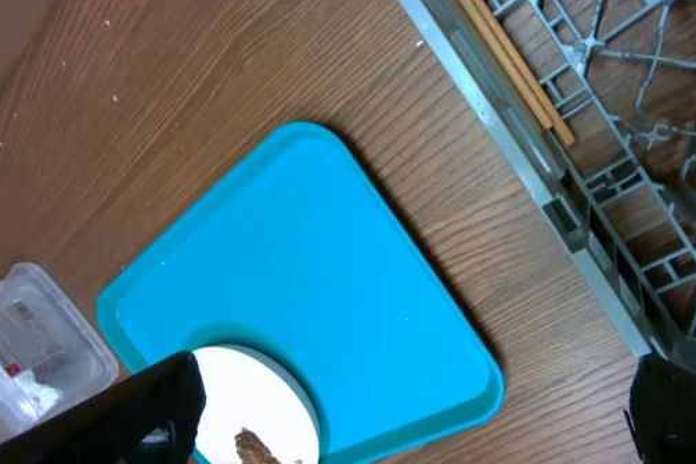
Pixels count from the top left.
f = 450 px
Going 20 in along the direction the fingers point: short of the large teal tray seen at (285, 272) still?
Nope
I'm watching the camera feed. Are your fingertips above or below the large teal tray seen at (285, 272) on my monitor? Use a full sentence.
In the 2D image, the fingertips are below the large teal tray seen at (285, 272).
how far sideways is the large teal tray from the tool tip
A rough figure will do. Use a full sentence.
Centering the tool tip on the large teal tray calls for a sideways translation of 5 in to the left.
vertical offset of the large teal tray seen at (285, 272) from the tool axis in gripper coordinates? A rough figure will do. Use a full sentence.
In the gripper's frame, the vertical correction needed to align with the large teal tray seen at (285, 272) is 6 in down.
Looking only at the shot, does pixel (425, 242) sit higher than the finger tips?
Yep.
